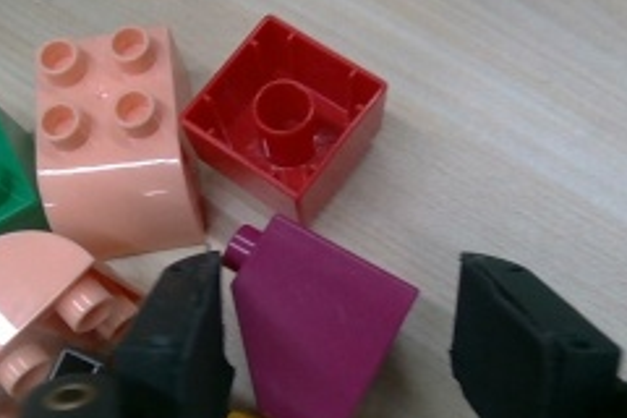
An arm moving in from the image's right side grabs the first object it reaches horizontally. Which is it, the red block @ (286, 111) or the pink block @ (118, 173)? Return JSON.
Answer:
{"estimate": "the red block"}
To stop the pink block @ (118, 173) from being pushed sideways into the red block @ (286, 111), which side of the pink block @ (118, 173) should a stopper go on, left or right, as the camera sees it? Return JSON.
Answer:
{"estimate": "right"}
